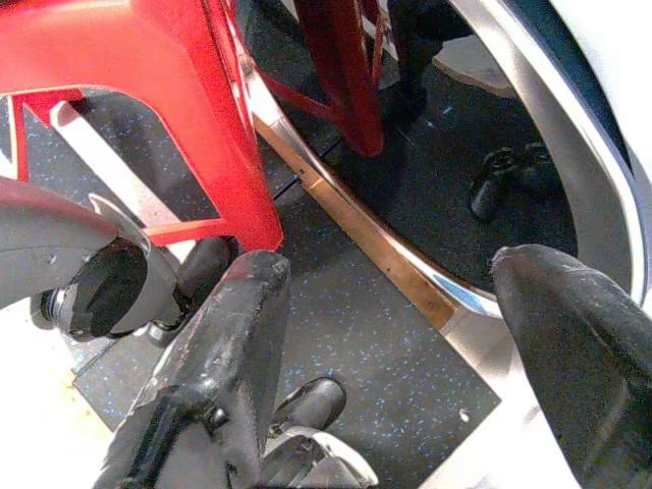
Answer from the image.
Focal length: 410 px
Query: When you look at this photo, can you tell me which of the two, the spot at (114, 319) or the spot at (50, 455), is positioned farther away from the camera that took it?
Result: The spot at (50, 455).
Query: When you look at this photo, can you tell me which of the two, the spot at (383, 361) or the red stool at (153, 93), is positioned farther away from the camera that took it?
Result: The spot at (383, 361).
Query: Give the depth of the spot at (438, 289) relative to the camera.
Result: 29.4in.
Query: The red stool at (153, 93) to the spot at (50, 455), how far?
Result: 27.3in.
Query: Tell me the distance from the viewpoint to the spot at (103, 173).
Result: 29.6in.
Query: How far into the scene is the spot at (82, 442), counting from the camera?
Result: 27.6in.
